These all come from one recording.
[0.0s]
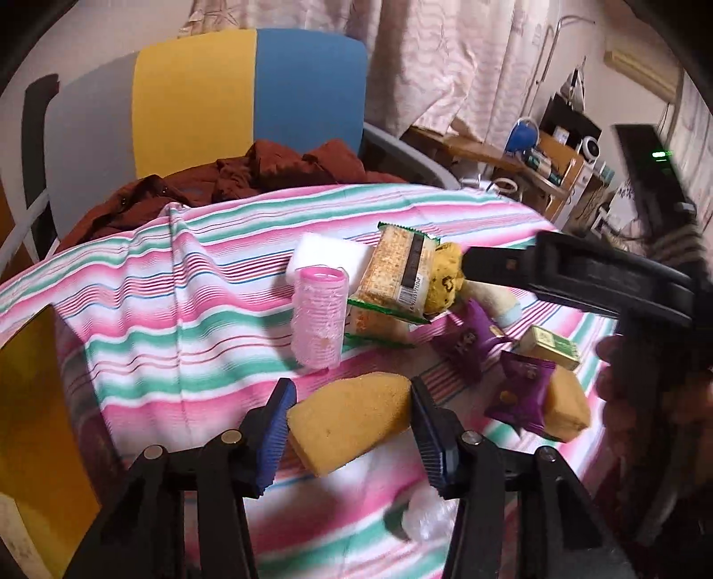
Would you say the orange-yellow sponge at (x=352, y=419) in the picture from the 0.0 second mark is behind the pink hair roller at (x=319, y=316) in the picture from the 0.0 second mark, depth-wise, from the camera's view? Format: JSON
{"result": false}
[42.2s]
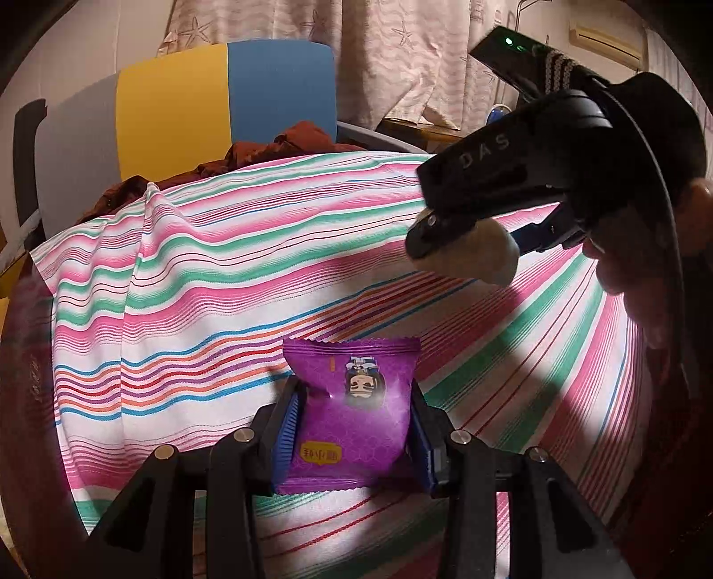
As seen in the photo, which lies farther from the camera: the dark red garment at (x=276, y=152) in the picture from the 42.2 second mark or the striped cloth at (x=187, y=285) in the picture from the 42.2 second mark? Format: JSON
{"result": "dark red garment"}
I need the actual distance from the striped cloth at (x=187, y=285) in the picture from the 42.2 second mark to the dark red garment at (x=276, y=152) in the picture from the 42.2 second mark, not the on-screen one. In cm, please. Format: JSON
{"result_cm": 36.5}
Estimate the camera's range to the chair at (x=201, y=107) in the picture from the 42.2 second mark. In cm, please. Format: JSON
{"result_cm": 55.9}
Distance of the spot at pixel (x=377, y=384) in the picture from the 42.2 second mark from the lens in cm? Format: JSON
{"result_cm": 9.4}
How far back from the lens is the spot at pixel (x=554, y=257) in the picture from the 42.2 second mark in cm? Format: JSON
{"result_cm": 25.9}
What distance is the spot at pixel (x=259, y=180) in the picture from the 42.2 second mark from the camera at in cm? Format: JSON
{"result_cm": 30.9}
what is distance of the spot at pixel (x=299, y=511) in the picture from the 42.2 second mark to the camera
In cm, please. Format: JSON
{"result_cm": 8.0}
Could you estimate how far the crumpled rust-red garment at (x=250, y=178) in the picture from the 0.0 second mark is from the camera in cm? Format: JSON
{"result_cm": 56.0}
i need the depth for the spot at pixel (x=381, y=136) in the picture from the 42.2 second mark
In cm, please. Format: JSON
{"result_cm": 68.1}
